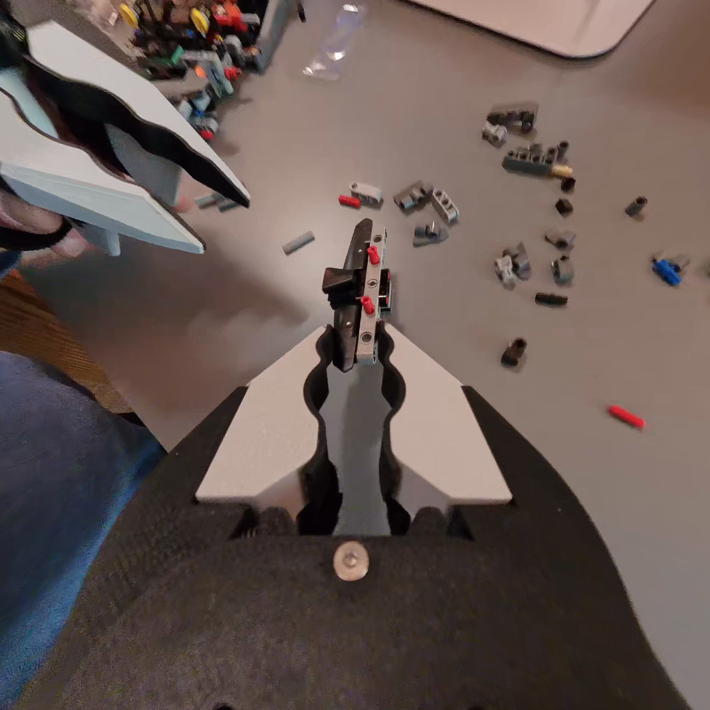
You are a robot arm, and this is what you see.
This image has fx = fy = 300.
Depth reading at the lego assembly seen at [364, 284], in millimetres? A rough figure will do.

roughly 157 millimeters

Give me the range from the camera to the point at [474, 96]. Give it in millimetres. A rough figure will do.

roughly 226 millimeters

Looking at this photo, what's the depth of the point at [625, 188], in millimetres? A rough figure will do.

roughly 191 millimeters

